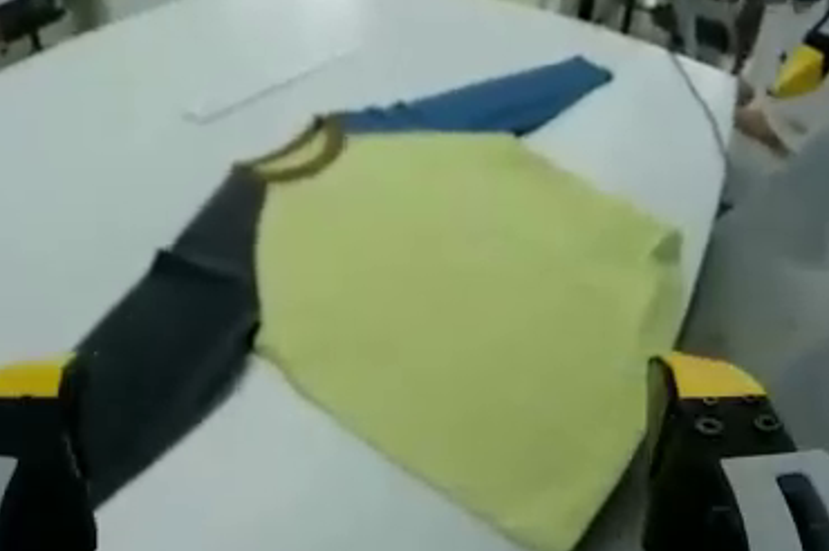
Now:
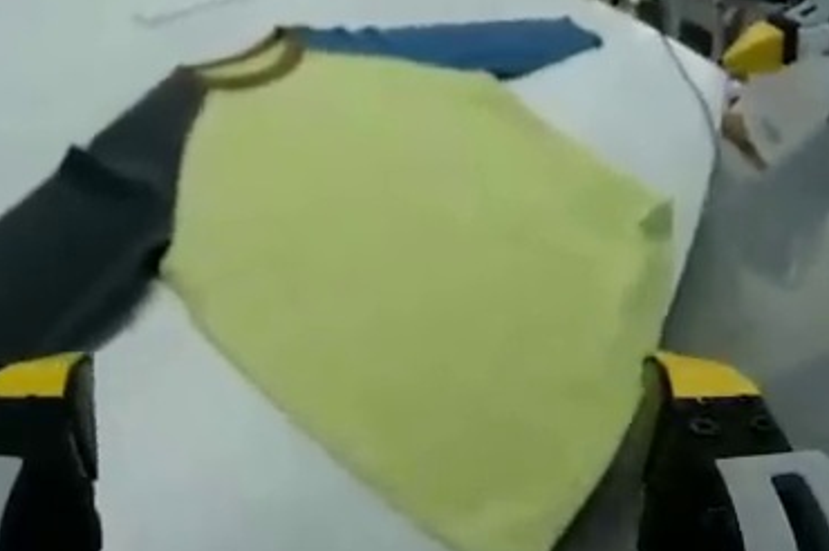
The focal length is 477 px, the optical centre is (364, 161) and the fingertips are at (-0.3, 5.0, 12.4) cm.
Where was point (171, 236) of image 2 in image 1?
[259, 317]
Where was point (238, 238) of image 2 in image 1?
[316, 312]
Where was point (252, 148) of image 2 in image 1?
[316, 234]
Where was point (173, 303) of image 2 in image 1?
[270, 370]
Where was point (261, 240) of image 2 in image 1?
[335, 312]
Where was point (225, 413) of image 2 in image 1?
[322, 450]
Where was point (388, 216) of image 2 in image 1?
[437, 278]
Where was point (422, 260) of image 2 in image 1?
[468, 313]
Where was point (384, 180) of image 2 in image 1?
[429, 248]
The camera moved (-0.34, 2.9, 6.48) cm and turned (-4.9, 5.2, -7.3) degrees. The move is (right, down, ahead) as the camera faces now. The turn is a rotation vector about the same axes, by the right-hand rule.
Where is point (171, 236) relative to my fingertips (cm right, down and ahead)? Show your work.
Match in image 1: (259, 317)
Lens distortion: too large to triangulate
Depth by eye: about 26.5 cm
Right of the camera: about -11.5 cm
Down from the camera: about 4.4 cm
Offset = (right, down, depth) - fingertips = (-11.5, 4.4, 26.5) - (-0.3, 5.0, 12.4) = (-11.2, -0.6, 14.1) cm
Would the fingertips close on that exact spot? no
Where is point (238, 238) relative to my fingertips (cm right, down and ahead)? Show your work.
Match in image 1: (316, 312)
Lens distortion: too large to triangulate
Depth by eye: about 27.7 cm
Right of the camera: about -7.6 cm
Down from the camera: about 4.6 cm
Offset = (right, down, depth) - fingertips = (-7.6, 4.6, 27.7) - (-0.3, 5.0, 12.4) = (-7.3, -0.4, 15.3) cm
Would the fingertips close on that exact spot? no
